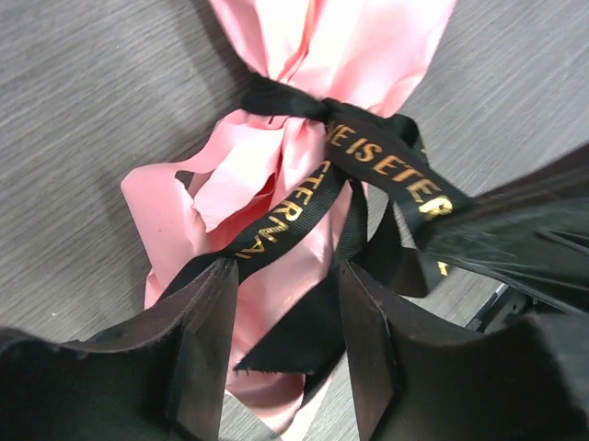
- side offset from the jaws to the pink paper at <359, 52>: right by 35 mm
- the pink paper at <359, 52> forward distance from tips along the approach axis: 90 mm
